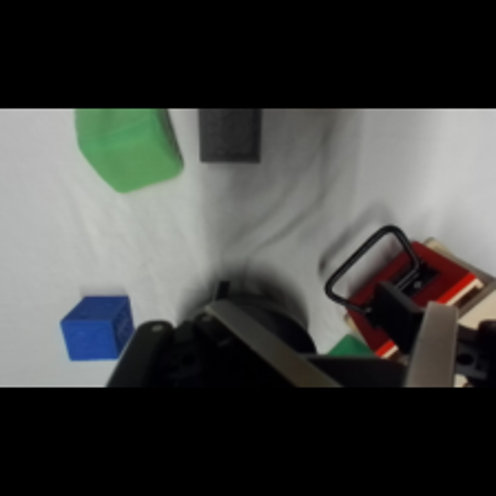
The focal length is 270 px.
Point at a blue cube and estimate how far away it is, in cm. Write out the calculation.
Location: (98, 328)
Endpoints: (94, 297), (98, 359)
Size in the image = √((98 − 94)² + (359 − 297)²) = 62 px
True size ≈ 7.5 cm
Depth = focal length × true size ÷ size in the image = 270 × 7.5 ÷ 62 = 32.7 cm
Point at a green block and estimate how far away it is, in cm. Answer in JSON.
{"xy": [129, 145], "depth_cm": 24.4}
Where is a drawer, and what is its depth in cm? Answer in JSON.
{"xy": [426, 293], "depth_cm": 27.1}
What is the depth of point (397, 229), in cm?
27.5
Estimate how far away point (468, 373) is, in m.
0.10
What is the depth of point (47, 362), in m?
0.38
